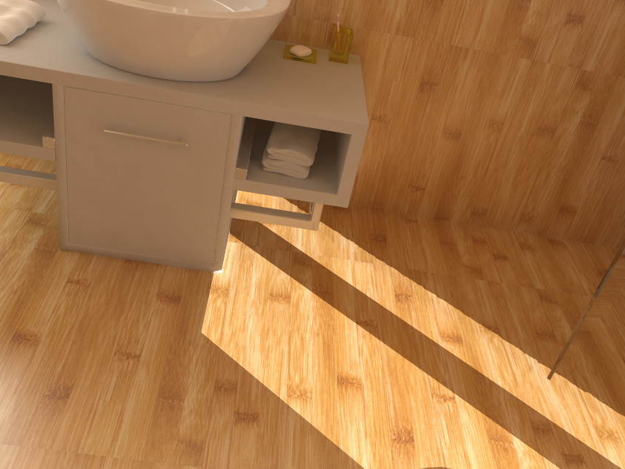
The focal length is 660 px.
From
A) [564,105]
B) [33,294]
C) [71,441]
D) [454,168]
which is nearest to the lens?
[71,441]

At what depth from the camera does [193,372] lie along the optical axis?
1.68 metres

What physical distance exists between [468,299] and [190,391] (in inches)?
37.7

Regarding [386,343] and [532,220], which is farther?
[532,220]

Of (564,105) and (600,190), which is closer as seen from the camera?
(564,105)

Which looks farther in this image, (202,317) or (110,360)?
(202,317)

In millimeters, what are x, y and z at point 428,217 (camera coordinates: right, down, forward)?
(438, -66, 2479)

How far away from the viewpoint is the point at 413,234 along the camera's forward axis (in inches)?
93.4

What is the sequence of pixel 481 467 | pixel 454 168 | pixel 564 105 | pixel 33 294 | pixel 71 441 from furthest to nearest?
pixel 454 168 > pixel 564 105 > pixel 33 294 > pixel 481 467 > pixel 71 441

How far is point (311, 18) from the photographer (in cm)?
205

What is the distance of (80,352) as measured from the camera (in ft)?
5.47

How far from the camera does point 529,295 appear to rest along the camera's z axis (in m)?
2.20

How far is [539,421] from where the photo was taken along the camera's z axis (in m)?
1.76

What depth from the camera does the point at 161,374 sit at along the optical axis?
5.43 ft

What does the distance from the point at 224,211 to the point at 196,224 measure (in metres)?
0.10

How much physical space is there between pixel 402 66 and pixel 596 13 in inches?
24.0

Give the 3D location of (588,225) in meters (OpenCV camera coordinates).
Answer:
(1.04, -0.04, 2.49)

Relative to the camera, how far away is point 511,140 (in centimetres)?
229

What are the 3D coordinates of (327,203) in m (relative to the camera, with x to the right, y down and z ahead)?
(0.04, -0.09, 1.86)

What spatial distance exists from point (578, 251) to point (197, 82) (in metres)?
1.58

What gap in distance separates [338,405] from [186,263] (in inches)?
25.3

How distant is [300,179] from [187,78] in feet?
1.36

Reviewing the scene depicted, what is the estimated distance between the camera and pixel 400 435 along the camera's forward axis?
164 cm
